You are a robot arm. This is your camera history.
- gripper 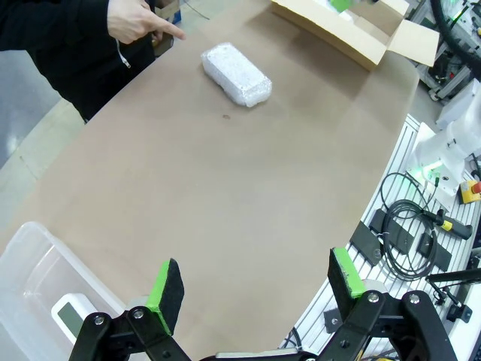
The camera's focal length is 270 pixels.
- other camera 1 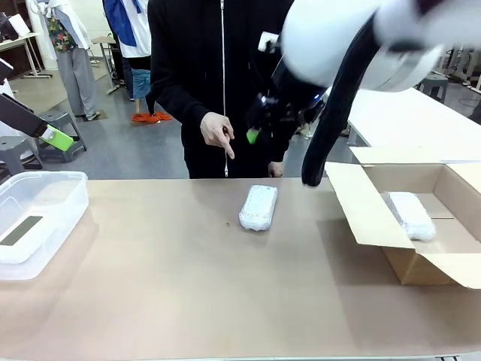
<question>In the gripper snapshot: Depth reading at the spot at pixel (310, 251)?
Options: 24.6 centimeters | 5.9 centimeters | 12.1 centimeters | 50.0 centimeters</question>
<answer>50.0 centimeters</answer>
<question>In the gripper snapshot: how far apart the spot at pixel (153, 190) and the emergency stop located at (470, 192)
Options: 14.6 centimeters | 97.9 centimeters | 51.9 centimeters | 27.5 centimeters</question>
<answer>97.9 centimeters</answer>
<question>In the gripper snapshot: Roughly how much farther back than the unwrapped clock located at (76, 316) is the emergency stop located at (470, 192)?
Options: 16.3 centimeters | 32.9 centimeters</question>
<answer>32.9 centimeters</answer>
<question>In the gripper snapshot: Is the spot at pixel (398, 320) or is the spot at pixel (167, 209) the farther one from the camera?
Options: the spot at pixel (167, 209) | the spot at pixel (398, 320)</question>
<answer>the spot at pixel (167, 209)</answer>
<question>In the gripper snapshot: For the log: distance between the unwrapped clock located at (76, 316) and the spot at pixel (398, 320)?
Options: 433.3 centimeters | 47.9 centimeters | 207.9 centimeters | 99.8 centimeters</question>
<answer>47.9 centimeters</answer>
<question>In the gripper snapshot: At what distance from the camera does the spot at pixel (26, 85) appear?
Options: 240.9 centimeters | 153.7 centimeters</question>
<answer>153.7 centimeters</answer>
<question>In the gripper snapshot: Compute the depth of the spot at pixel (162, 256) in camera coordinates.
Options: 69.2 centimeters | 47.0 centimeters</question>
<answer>47.0 centimeters</answer>
